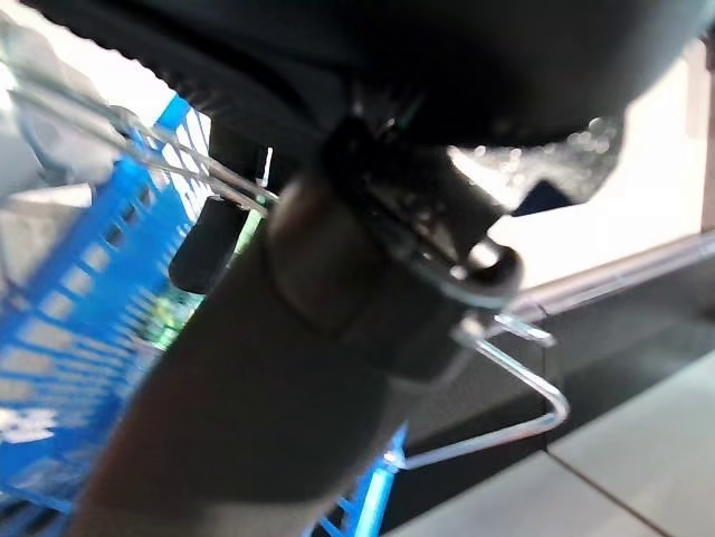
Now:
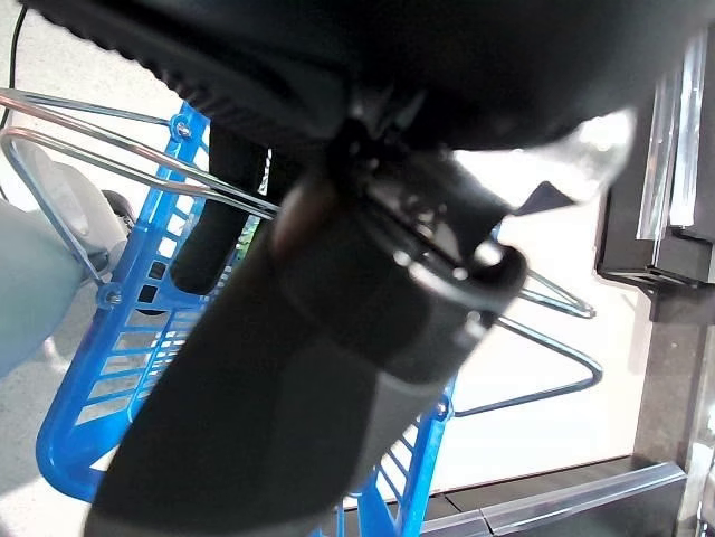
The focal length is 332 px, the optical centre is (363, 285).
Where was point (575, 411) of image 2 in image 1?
[629, 194]
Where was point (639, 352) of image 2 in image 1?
[701, 114]
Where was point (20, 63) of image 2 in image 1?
out of view
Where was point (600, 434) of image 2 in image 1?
[661, 218]
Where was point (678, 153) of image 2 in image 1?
out of view
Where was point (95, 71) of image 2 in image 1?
out of view
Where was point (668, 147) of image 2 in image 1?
out of view
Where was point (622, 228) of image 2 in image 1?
out of view
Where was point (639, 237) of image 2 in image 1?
out of view
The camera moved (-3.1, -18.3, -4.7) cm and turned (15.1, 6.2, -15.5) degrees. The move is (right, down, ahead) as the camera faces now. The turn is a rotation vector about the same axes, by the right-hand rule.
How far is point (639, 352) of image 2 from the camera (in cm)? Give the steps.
In image 1: (701, 114)
Lens distortion: small
Corrected for the turn = (701, 114) rotated by (-15.1, -6.2, 15.5) degrees = (636, 298)
Shift in y = 298 - 352 = -54 px
Pixels from centre = 298 - 285 = 13 px
Depth = (focal length * move down - pixels from centre * move ahead) / shift = (332 * (-18.3) - 13 * (-4.7)) / (-54) = (-6075.6 - (-61.1)) / (-54) = -6014.5 / (-54) = 111.4 cm
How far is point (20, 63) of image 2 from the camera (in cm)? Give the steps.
In image 1: out of view, so can't triangulate
Depth ≈ 40.2 cm
